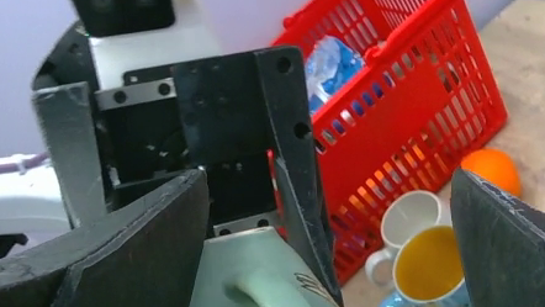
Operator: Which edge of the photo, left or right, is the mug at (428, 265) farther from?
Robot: left
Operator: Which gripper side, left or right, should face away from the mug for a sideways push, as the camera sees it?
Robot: left
